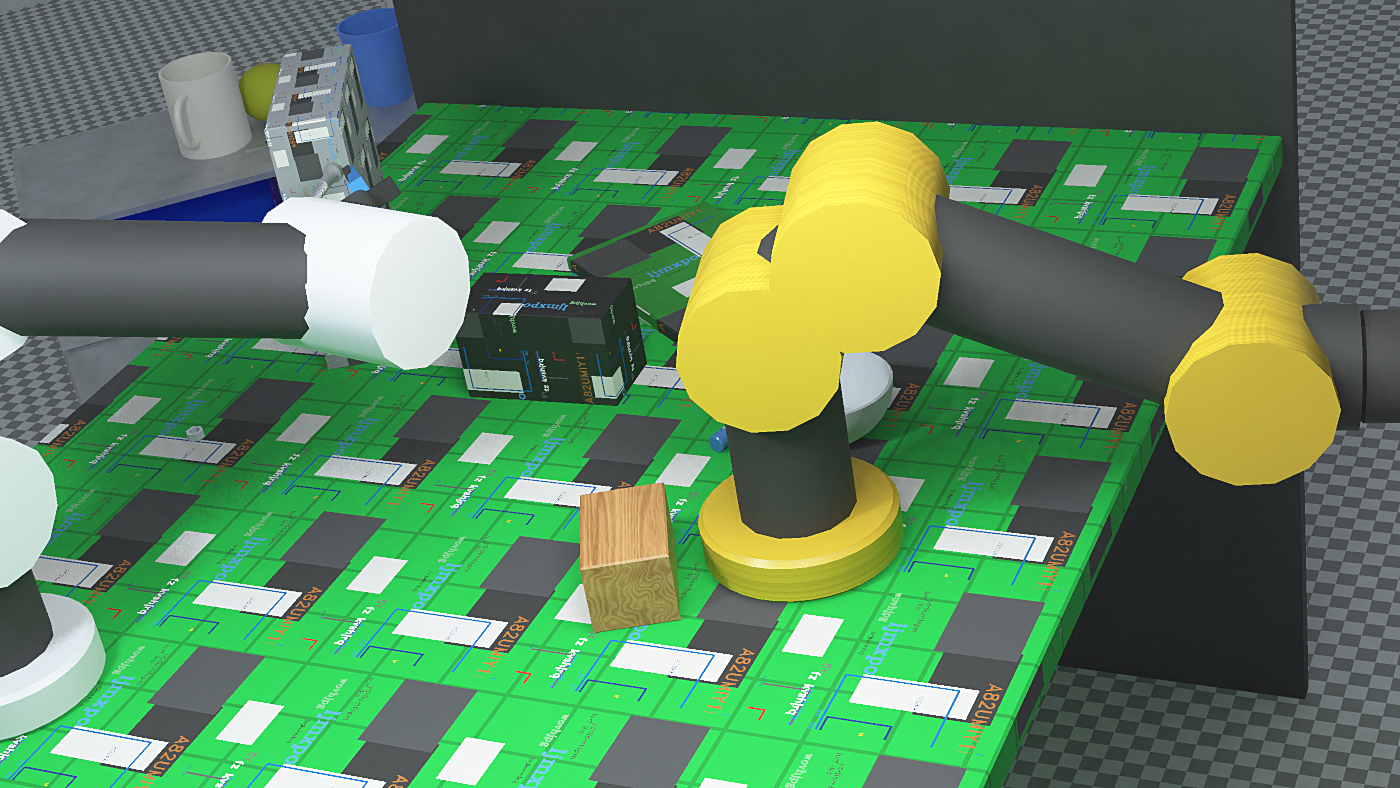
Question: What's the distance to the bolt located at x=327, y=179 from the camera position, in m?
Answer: I'd estimate 1.80 m.

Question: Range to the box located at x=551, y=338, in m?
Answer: The depth is 1.81 m.

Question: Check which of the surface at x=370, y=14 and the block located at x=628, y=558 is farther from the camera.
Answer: I think the surface at x=370, y=14.

